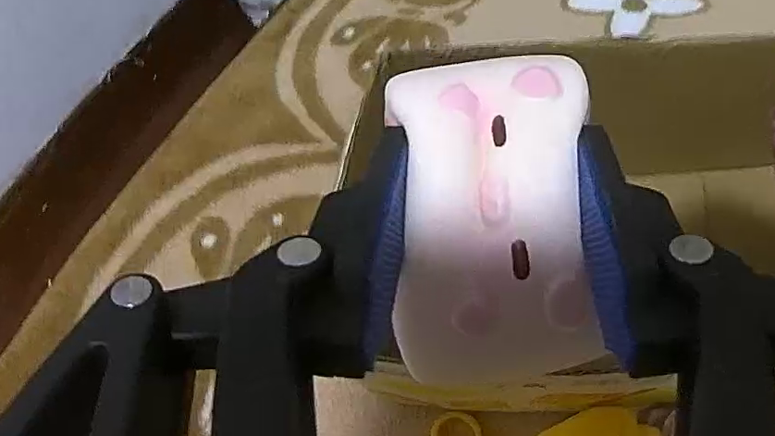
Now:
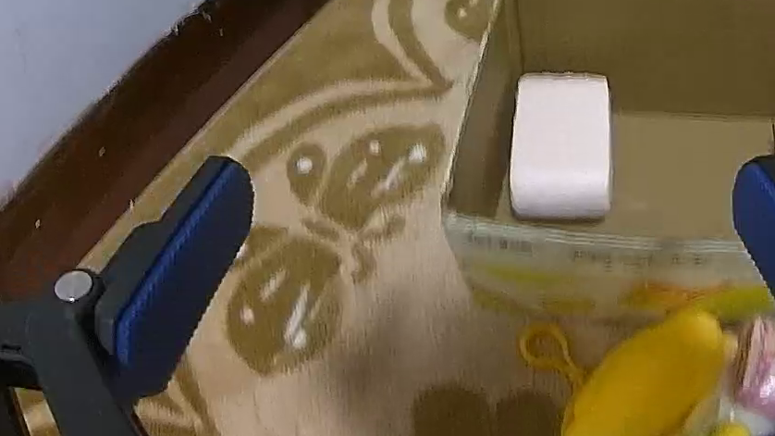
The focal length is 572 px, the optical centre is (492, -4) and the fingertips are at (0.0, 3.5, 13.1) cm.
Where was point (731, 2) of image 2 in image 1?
[640, 58]
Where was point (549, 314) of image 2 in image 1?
[459, 409]
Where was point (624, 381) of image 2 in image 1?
out of view
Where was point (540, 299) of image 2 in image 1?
[446, 401]
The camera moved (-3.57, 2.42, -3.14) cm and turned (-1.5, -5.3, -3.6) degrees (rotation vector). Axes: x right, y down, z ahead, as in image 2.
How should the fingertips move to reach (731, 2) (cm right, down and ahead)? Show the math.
Same point in image 1: (640, 58)
Lens distortion: small
Without the rotation = (640, 58) rotated by (1.5, 5.3, 3.6) degrees = (694, 56)
Parallax in y = 56 - 2 = 54 px
Pixels from centre = 56 - (-4) = 60 px
Depth = (focal length × move down - pixels from centre × move ahead) / parallax = (572 × 2.42 - 60 × (-3.14)) / 54 = (1384.24 - (-188.4)) / 54 = 1572.64 / 54 = 29.1 cm
Right of the camera ≈ 12.9 cm
Down from the camera ≈ 0.3 cm
Offset = (right, down, depth) - fingertips = (12.9, 0.3, 29.1) - (0.0, 3.5, 13.1) = (12.9, -3.2, 16.0) cm
Between the fingers? no
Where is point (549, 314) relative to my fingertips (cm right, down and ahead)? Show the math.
Same point in image 1: (459, 409)
Lens distortion: too large to triangulate
Estimated depth ≈ 25.9 cm
Right of the camera ≈ 2.9 cm
Down from the camera ≈ 16.2 cm
Offset = (right, down, depth) - fingertips = (2.9, 16.2, 25.9) - (0.0, 3.5, 13.1) = (2.9, 12.7, 12.8) cm
Between the fingers? no
